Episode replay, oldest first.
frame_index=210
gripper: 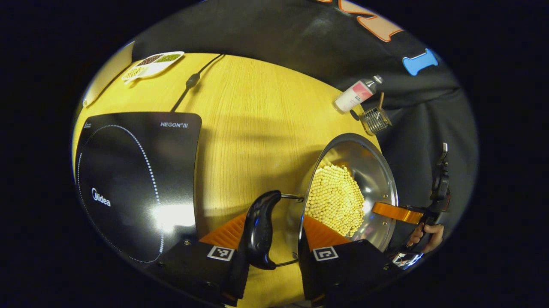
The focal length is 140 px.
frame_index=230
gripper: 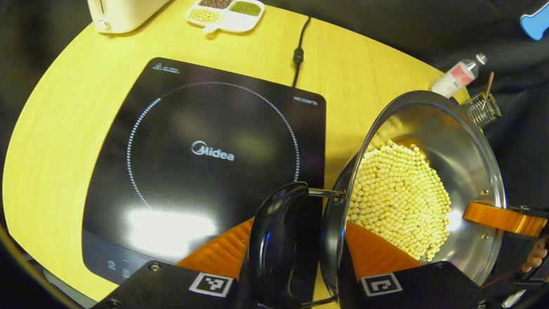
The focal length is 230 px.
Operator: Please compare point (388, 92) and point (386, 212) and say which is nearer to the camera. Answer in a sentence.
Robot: Point (386, 212) is closer.
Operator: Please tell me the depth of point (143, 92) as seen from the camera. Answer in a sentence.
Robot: Point (143, 92) sits about 0.214 metres away.
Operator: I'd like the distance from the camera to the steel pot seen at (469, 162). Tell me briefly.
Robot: Estimated at 0.208 metres.
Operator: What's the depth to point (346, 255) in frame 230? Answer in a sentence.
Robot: The camera is 0.098 metres from point (346, 255) in frame 230.
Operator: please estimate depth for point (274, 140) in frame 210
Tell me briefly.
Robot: Around 0.226 metres.
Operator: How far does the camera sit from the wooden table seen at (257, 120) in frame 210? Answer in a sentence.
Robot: Its depth is about 0.226 metres.
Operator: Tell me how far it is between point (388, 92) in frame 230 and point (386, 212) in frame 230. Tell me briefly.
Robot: Roughly 0.337 metres in a straight line.
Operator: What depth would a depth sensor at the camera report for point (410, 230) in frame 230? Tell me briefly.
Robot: Maybe 0.199 metres.
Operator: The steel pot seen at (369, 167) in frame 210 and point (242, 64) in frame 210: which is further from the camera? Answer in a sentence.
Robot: The more distant is point (242, 64) in frame 210.
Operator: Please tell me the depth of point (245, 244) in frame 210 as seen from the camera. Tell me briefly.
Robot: Roughly 0.081 metres.
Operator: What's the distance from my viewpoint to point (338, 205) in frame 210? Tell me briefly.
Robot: Estimated at 0.202 metres.
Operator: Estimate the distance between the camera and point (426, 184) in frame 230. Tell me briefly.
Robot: 0.223 metres from the camera.
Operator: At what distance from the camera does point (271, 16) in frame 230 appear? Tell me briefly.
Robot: About 0.415 metres from the camera.
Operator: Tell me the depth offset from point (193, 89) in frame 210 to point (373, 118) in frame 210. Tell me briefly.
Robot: 0.197 metres behind.
